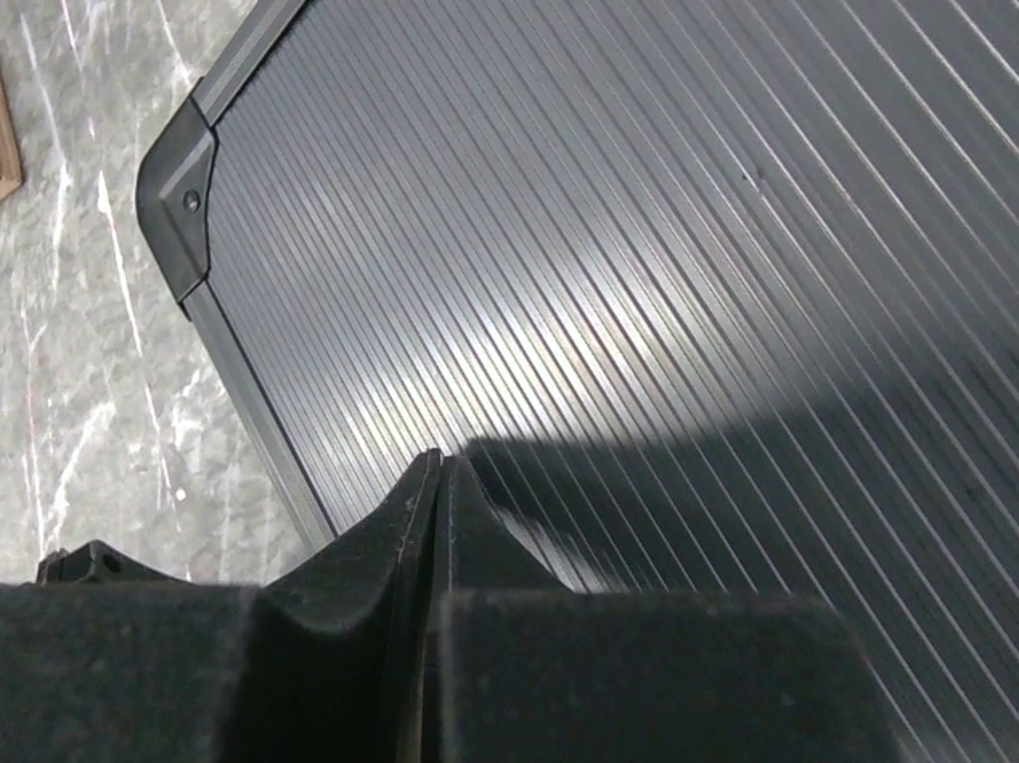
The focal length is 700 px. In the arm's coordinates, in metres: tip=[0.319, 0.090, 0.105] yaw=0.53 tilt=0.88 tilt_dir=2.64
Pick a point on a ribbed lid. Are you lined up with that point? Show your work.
Ribbed lid: pixel (675, 241)
Spot straight below the gripper: (451, 466)
Gap right in the picture ≈ 0.047 m
Gap up in the picture ≈ 0.047 m
Picture right, in the arm's axes = (cos(yaw), sin(yaw)) = (cos(0.53), sin(0.53)) = (0.863, 0.506)
Picture up, in the arm's axes = (-sin(yaw), cos(yaw)) = (-0.506, 0.863)
Move = gap right * picture right + gap up * picture up = 0.047 * (0.863, 0.506) + 0.047 * (-0.506, 0.863) = (0.017, 0.064) m
New position = tip + move = (0.319, 0.090) + (0.017, 0.064) = (0.336, 0.154) m
Length of the move = sqrt(0.017^2 + 0.064^2) = 0.066 m
Lined up (within 0.02 m)? 0.066 >= 0.02, so no
